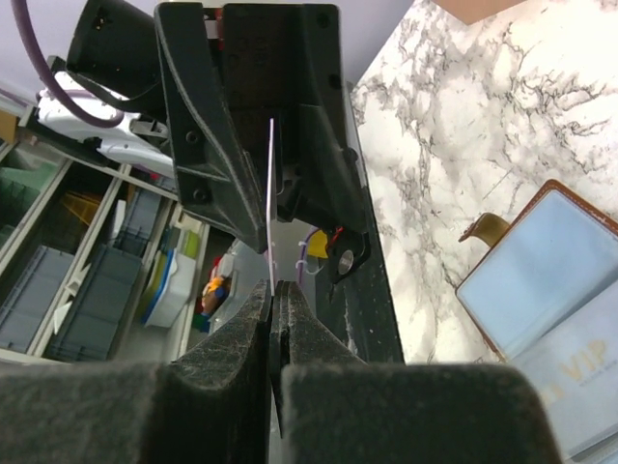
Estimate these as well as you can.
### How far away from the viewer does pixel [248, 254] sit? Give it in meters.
0.895 meters

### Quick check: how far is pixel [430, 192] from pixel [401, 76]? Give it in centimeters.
21.8 centimeters

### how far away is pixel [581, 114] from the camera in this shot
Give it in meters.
0.285 meters

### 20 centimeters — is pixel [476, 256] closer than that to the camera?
No

